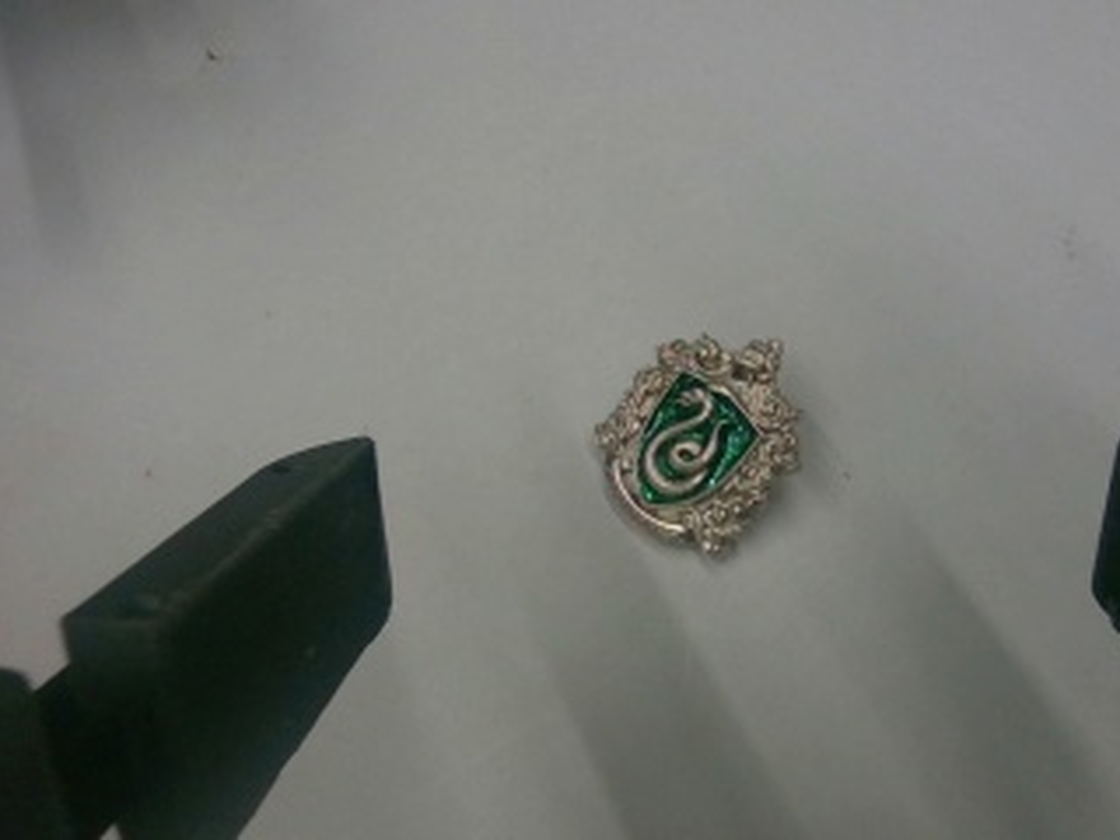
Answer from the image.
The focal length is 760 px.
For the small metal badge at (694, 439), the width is 0.038 metres.
